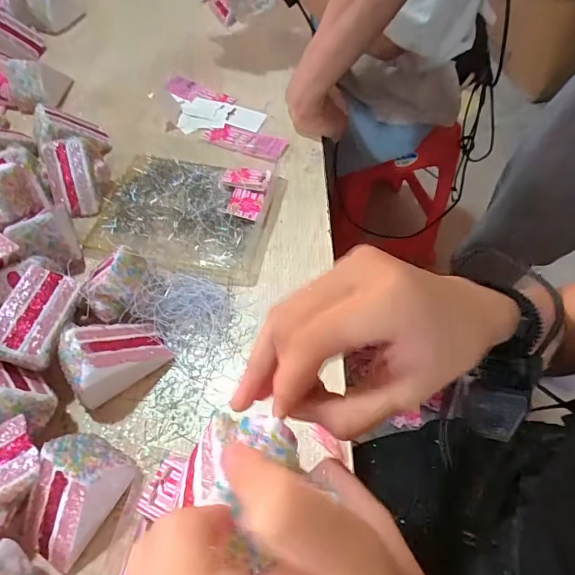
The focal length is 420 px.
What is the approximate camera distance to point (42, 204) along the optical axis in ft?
1.586

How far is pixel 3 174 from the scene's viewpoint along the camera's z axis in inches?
16.67

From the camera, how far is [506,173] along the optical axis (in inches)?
26.31

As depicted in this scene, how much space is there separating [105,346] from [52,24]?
672 mm

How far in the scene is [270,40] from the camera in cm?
64.2

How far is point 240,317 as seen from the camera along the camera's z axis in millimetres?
431

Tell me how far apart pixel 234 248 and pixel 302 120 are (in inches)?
8.38

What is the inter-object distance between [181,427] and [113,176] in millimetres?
332

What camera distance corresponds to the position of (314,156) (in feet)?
1.796

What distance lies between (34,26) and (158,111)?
359mm

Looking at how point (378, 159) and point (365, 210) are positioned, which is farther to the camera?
point (365, 210)

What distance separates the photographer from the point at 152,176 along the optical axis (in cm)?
52.9

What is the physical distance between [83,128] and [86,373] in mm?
362

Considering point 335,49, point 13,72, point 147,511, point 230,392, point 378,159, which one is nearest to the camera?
point 147,511

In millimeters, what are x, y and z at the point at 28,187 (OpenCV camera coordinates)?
(-286, -110, 458)

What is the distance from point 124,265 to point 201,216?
4.68 inches

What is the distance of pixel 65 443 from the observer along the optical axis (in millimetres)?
311

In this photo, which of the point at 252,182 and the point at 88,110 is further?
the point at 88,110

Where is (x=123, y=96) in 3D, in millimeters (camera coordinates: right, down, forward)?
(-241, -280, 610)

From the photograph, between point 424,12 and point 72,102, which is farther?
point 72,102

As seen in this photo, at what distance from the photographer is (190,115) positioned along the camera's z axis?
0.598 m

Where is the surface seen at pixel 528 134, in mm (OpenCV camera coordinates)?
(347, -221, 598)

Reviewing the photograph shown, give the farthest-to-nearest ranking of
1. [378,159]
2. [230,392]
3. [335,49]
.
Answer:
[378,159] → [335,49] → [230,392]
